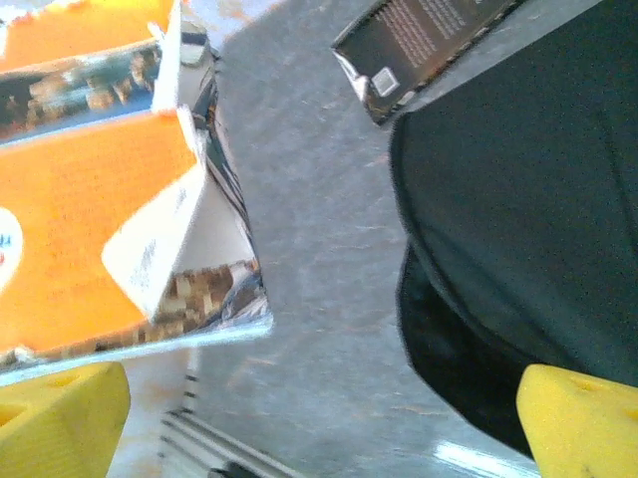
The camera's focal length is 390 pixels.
From where this photo was taken, how far away is the spot at pixel <37, 47> (inches)?
~8.2 inches.
Which has the lower depth value, the spot at pixel <546, 314> or the spot at pixel <91, 327>?
The spot at pixel <91, 327>.
Which is farther out, the spot at pixel <131, 94> or the spot at pixel <464, 228>?
The spot at pixel <464, 228>.
How much distance separates the camera from the spot at pixel <53, 46> (inches)?
~8.2 inches.
Depth to the spot at pixel <177, 123>, please. I need it in inches.
~6.9 inches.
